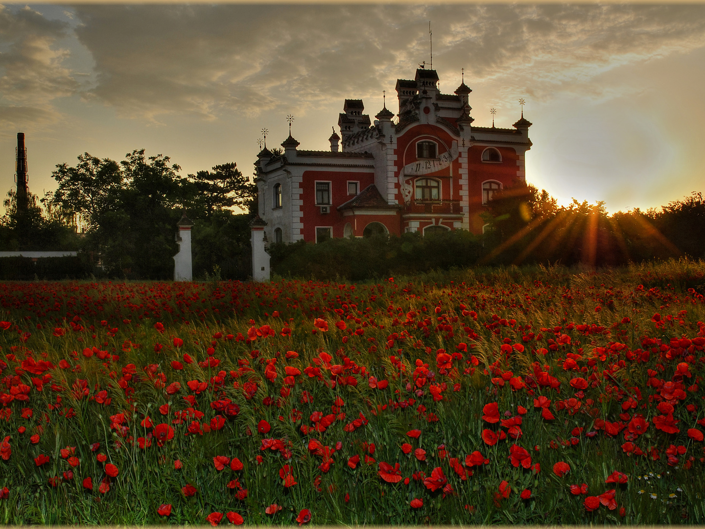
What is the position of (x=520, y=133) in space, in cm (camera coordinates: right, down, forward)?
(1005, -785, 3261)

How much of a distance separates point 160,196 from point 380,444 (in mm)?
27909

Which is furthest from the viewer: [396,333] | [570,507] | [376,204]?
[376,204]

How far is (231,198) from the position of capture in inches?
2059

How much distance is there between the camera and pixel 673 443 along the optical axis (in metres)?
3.20

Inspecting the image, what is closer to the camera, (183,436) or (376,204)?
(183,436)

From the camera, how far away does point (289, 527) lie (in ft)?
8.57

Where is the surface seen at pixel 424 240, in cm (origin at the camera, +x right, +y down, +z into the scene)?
(264, -87, 1991)

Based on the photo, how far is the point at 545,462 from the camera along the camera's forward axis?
2.96 m

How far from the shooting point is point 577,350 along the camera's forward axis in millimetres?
4468

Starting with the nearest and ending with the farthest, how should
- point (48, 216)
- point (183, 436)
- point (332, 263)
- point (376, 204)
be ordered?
1. point (183, 436)
2. point (332, 263)
3. point (376, 204)
4. point (48, 216)

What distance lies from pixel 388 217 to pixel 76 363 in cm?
2514

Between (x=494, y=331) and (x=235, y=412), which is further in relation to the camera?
(x=494, y=331)

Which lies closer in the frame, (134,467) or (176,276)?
(134,467)

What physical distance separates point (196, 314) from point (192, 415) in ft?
13.1

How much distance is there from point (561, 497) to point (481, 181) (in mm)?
30521

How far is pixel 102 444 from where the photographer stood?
3206mm

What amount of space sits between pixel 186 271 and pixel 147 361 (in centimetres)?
1566

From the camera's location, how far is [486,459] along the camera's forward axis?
8.95ft

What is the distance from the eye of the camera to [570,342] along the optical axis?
14.0 feet

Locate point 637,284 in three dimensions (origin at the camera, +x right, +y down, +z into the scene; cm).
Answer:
(534, 37, 1020)

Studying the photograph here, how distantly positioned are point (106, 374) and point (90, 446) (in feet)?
3.09

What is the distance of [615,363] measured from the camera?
12.7 feet
